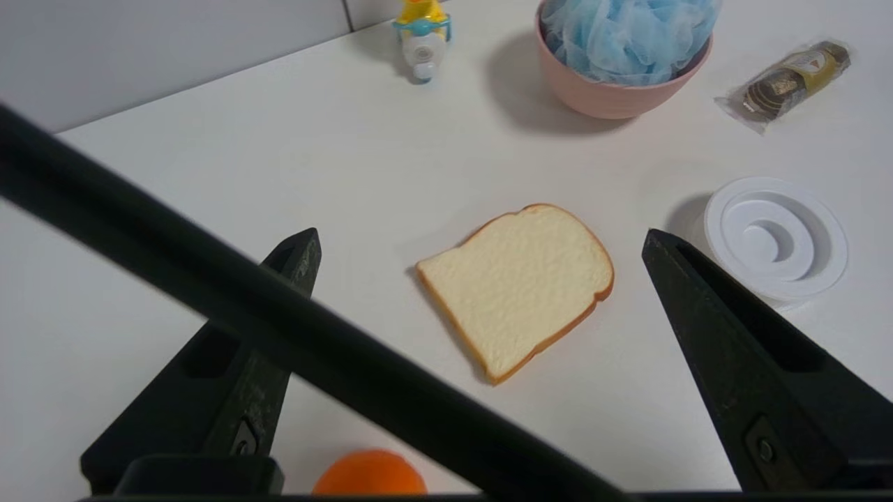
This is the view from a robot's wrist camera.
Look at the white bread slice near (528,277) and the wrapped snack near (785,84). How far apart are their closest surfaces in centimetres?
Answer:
About 20.9 cm
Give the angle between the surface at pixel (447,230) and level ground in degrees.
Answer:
About 0 deg
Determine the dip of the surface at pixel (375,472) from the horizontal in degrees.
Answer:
About 32 deg
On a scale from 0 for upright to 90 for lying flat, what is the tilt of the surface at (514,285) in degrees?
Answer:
About 90 deg
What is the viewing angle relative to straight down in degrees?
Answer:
About 26 deg
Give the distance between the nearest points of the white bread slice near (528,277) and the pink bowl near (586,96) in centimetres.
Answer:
About 9.2 cm
